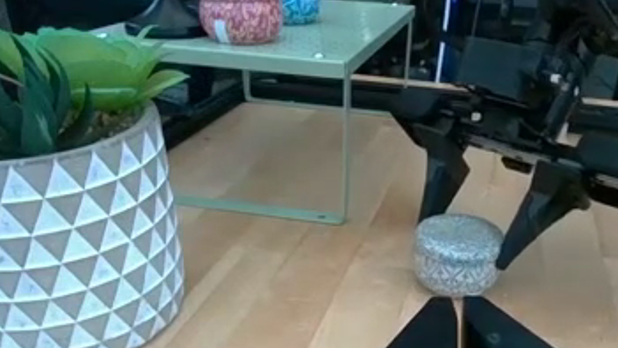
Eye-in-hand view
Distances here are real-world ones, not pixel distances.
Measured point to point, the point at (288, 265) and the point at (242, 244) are 4.9 centimeters apart.
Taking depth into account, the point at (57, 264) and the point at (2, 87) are 8.4 centimeters apart.
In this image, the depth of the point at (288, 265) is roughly 41.1 centimeters.
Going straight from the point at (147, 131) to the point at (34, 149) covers 5.4 centimeters.
